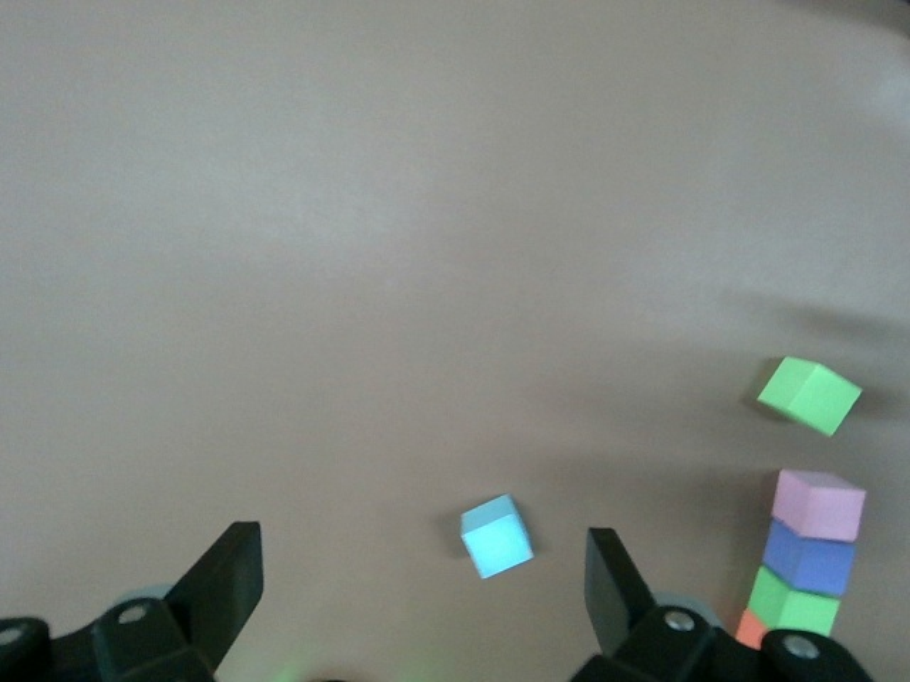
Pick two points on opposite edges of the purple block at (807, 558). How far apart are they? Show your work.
Actual size ~ 5.9 cm
Edges: (799, 588), (814, 539)
Size in the image = sqrt((814 - 799)**2 + (588 - 539)**2) = 51 px
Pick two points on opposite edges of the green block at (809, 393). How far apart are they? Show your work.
Actual size ~ 6.4 cm
Edges: (796, 419), (824, 366)
Size in the image = sqrt((824 - 796)**2 + (419 - 366)**2) = 60 px
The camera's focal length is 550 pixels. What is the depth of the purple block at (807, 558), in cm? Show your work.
Distance from the camera = focal length * actual size / size in the image = 550 * 5.9 / 51 = 63.6 cm
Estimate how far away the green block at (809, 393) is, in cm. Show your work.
Distance from the camera = focal length * actual size / size in the image = 550 * 6.4 / 60 = 58.7 cm
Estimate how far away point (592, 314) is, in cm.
64.7
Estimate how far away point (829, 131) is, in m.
0.624
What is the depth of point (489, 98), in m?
0.617
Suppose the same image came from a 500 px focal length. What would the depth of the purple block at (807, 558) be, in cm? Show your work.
Distance from the camera = focal length * actual size / size in the image = 500 * 5.9 / 51 = 57.8 cm
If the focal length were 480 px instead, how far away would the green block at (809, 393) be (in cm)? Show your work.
Distance from the camera = focal length * actual size / size in the image = 480 * 6.4 / 60 = 51.2 cm
